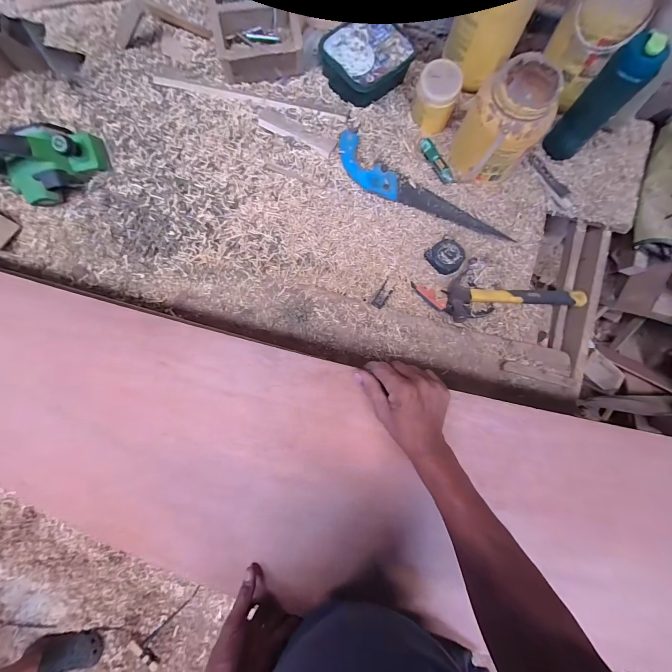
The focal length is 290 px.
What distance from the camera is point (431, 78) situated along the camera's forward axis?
624 mm

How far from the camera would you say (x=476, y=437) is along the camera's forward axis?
46.3 cm

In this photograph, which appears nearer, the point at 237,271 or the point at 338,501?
the point at 338,501

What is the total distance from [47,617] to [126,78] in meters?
1.97

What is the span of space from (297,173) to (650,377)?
1502 millimetres

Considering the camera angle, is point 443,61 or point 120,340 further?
point 443,61

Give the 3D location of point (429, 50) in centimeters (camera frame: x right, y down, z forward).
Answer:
(27.4, -83.5, 86.1)

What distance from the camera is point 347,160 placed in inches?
26.23

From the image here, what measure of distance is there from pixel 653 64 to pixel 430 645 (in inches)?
39.78

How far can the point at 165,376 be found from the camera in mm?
485

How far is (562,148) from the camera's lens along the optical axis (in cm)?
72.3

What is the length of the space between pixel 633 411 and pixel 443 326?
3.414 feet

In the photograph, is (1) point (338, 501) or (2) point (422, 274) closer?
(1) point (338, 501)

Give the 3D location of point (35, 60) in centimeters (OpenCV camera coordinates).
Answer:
(-120.9, -110.7, 118.5)

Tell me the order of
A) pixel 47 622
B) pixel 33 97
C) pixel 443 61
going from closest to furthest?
pixel 443 61
pixel 33 97
pixel 47 622

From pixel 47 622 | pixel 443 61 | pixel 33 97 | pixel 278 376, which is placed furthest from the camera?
pixel 47 622

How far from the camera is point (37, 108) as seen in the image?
27.61 inches

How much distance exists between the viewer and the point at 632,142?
767mm

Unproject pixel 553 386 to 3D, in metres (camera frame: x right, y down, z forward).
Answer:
(0.479, 0.111, 0.651)

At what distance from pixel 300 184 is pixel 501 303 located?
559 mm

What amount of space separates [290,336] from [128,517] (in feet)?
1.52

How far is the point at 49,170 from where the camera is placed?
0.66m

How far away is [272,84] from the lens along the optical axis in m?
0.70
